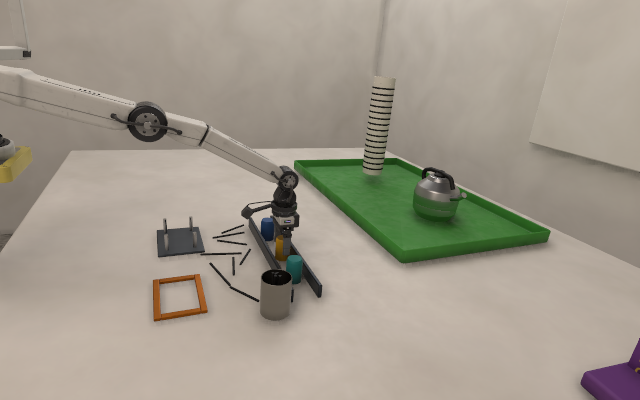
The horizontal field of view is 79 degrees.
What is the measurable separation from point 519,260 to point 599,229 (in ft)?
2.26

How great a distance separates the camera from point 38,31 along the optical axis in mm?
2199

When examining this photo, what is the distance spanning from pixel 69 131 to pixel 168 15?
0.96 metres

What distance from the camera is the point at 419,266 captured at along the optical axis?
42.80 inches

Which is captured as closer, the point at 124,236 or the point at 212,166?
the point at 124,236

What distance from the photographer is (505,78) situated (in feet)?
6.46

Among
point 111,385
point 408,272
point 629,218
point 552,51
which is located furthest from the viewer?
point 552,51

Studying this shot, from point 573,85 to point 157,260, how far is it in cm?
172.2

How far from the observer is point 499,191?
204.6 centimetres

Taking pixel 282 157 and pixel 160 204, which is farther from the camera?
pixel 282 157

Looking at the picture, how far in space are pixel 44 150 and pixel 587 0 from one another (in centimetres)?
296.8

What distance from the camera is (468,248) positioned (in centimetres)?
117.0

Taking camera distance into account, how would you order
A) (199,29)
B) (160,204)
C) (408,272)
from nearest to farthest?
1. (408,272)
2. (160,204)
3. (199,29)

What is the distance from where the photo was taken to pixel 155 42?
2.44 meters

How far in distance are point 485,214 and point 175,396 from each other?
1272mm

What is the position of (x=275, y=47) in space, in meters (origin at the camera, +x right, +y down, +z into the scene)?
(-0.315, -1.079, 2.727)

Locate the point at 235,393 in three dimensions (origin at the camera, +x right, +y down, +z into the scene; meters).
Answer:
(-0.139, 0.319, 0.635)

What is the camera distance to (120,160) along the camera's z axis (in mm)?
1785

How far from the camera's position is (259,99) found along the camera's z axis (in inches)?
110.75

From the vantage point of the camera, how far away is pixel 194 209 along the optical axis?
1328 mm

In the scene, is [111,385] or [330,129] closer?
[111,385]

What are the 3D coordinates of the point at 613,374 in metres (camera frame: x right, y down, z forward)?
(0.534, 0.317, 0.701)

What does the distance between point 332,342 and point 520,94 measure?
5.524 ft
